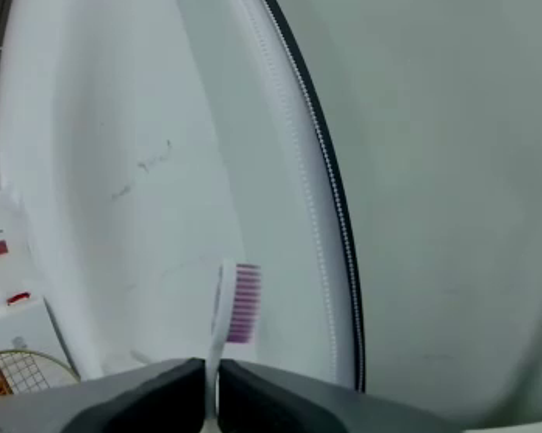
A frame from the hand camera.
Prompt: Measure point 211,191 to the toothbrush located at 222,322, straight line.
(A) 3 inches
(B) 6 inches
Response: A

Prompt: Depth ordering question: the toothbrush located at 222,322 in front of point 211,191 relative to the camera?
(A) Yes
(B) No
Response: A

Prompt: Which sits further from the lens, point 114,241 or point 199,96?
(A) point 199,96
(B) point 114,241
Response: B

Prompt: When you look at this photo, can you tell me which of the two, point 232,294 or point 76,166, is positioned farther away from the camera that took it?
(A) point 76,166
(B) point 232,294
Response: A

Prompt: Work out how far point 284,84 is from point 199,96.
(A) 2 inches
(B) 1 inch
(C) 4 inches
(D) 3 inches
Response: C

